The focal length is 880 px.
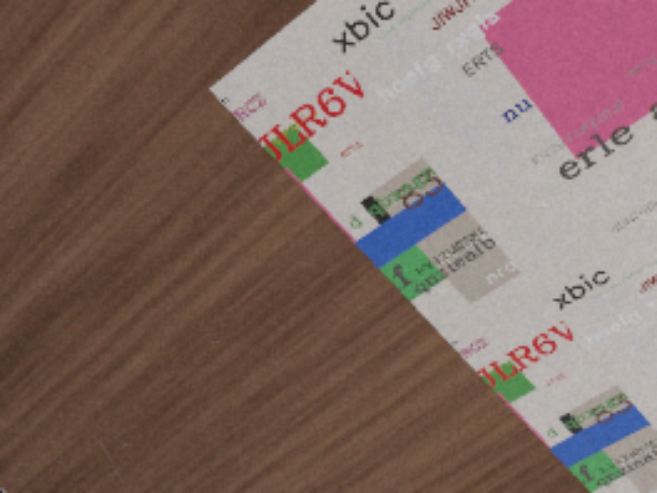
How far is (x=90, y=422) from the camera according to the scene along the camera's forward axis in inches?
10.44

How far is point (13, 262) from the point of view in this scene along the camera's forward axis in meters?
0.233

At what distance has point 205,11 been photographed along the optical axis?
7.83 inches

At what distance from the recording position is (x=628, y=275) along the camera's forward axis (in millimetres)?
245

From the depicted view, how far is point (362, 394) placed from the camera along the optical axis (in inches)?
10.39

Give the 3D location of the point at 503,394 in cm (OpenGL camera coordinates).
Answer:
(5.1, -4.3, -26.6)

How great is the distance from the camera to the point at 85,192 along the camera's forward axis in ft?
0.731

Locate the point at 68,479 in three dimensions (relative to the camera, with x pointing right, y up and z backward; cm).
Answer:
(-8.2, -7.4, -27.8)

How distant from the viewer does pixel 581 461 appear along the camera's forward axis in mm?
282

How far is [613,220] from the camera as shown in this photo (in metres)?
0.235

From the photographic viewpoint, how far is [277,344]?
0.252 m

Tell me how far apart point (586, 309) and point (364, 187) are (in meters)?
0.074

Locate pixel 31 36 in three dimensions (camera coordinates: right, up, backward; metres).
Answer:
(-0.069, 0.049, -0.200)
